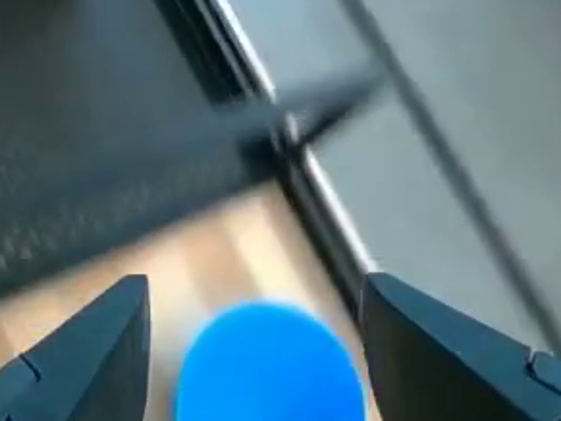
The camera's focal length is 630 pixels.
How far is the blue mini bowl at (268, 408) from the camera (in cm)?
37.3
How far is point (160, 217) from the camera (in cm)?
41.6
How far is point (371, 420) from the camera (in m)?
0.423
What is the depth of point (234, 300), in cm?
41.8
